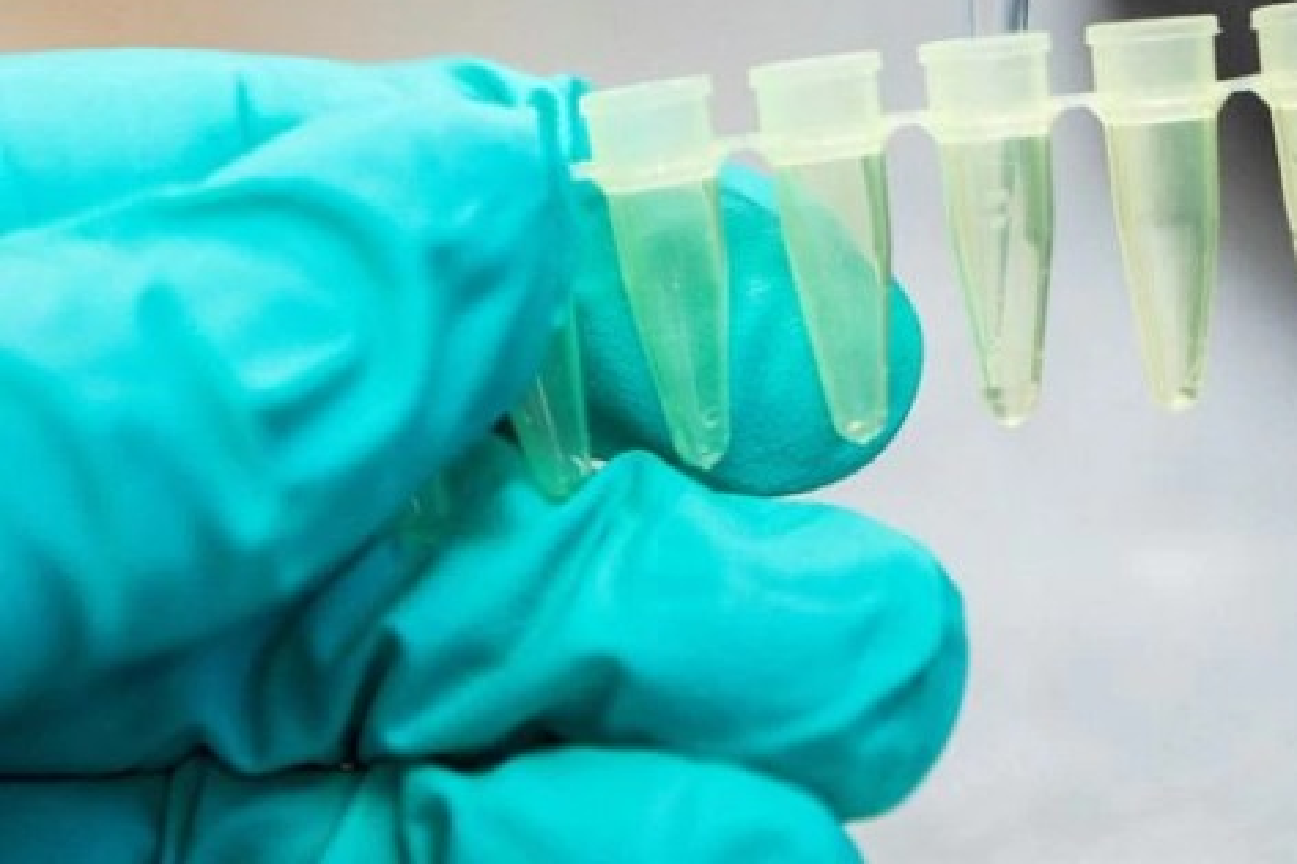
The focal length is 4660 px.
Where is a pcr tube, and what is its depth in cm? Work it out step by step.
Location: (834, 223)
Edge pixels: (815, 58), (862, 445)
Apparent size = √((862 − 815)² + (445 − 58)²) = 390 px
True size ≈ 2.1 cm
Distance = focal length × true size / apparent size = 4660 × 2.1 / 390 = 25.1 cm
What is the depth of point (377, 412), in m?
0.237
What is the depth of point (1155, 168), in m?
0.250
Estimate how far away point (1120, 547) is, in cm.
31.9
